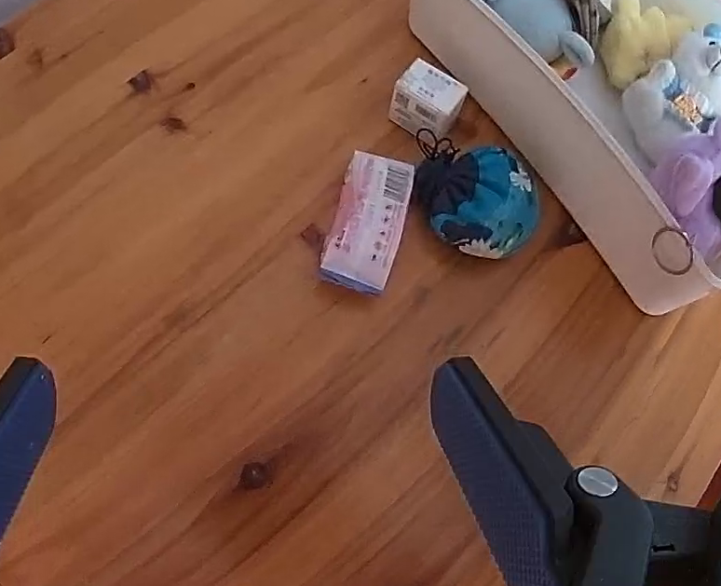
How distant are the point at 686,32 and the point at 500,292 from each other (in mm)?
248

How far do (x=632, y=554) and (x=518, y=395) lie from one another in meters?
0.286

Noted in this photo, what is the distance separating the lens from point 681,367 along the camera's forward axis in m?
0.348

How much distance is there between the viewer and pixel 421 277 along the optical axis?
1.201ft

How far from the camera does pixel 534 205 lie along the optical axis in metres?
0.345

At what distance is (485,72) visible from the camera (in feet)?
1.187

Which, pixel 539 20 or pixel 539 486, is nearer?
pixel 539 486

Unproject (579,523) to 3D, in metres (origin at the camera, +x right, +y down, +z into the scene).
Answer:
(0.035, 0.035, 0.079)

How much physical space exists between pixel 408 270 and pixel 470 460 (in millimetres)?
270

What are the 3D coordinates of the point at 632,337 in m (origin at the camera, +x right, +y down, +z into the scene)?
(0.184, 0.035, 0.355)

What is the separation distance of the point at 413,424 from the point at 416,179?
0.150 meters

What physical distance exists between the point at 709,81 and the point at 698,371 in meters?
0.192

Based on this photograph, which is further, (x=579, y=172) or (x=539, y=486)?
(x=579, y=172)

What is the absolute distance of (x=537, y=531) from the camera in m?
0.077

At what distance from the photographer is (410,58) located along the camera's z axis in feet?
1.336

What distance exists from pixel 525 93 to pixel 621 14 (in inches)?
5.28

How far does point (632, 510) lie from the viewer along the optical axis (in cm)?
7.7

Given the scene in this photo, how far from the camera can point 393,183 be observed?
0.347m

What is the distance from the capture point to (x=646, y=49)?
370 millimetres

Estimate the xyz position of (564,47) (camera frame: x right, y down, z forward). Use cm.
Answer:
(14.7, -15.9, 35.1)
